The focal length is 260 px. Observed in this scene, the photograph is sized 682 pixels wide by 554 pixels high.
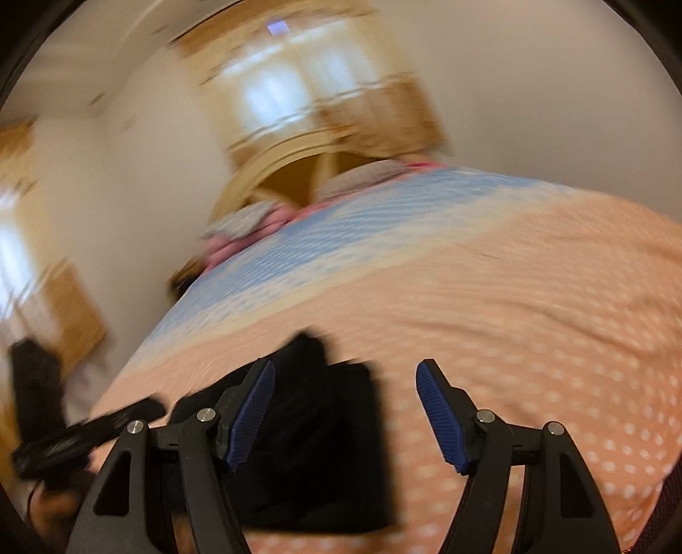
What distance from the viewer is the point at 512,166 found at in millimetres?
1511

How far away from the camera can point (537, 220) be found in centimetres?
35.3

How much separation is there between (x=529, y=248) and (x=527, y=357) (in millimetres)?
198

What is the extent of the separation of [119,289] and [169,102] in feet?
5.212

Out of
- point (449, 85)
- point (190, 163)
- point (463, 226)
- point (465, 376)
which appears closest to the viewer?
point (465, 376)

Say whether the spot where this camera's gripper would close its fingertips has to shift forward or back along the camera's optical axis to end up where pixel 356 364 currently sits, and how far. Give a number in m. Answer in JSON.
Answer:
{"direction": "forward", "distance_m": 0.119}

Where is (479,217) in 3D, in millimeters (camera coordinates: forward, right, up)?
(478, 282, 161)

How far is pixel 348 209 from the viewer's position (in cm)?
107.6

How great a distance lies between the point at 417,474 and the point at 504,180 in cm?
79.4

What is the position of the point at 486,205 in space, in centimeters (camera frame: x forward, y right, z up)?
(51.5, 32.8, 20.5)

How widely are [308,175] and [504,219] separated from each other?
5.177 ft

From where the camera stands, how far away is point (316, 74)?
1.399 metres

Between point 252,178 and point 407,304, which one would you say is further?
point 252,178

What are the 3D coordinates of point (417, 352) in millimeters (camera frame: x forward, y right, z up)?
(229, 67, -53)

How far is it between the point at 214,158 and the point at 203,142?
183mm

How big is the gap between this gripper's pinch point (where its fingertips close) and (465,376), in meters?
0.112

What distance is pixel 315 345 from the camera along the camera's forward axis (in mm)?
302

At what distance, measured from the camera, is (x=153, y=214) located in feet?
5.914

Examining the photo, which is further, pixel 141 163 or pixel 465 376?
pixel 141 163

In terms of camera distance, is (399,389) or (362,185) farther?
(362,185)

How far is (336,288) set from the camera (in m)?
0.461

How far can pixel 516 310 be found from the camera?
0.681 feet

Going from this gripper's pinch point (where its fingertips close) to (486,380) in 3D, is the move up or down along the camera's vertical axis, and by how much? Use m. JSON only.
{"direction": "down", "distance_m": 0.029}

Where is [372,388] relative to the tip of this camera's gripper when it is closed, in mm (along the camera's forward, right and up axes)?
(88, 24, -45)

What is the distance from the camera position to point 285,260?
2.651 feet

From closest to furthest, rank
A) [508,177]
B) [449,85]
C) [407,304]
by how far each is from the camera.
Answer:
[407,304] < [508,177] < [449,85]

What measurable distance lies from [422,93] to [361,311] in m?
1.950
